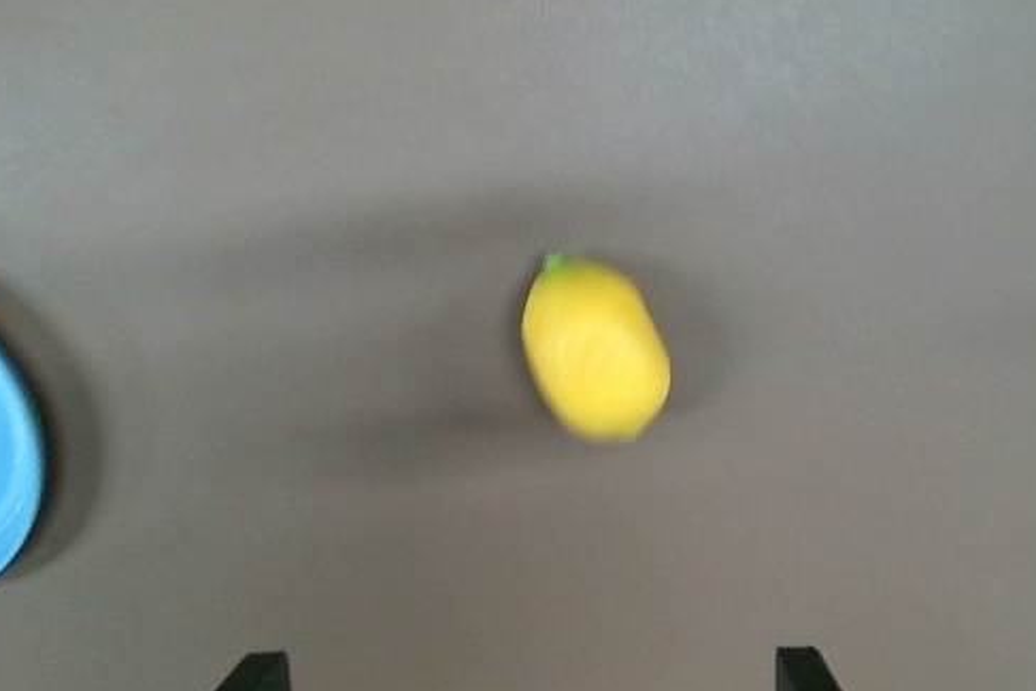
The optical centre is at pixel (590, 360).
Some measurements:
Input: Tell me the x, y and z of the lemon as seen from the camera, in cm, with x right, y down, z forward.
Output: (0.3, -0.2, 36.5)
